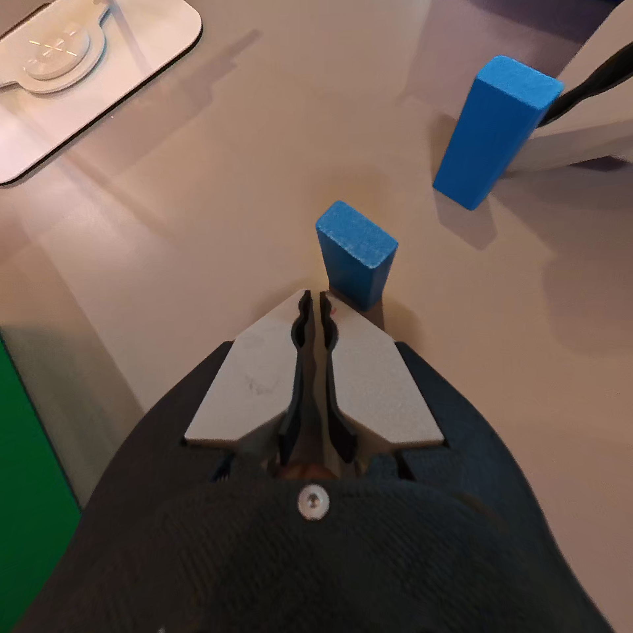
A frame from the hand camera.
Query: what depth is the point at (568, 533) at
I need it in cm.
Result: 11.5 centimetres
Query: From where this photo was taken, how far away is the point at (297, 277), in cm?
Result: 16.1 centimetres
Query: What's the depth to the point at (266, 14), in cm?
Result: 22.1 centimetres
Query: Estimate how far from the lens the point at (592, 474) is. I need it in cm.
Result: 11.9 centimetres
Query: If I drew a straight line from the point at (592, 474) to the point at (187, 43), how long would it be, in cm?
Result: 38.9 centimetres
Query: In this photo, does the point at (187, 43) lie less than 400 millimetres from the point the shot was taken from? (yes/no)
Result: yes
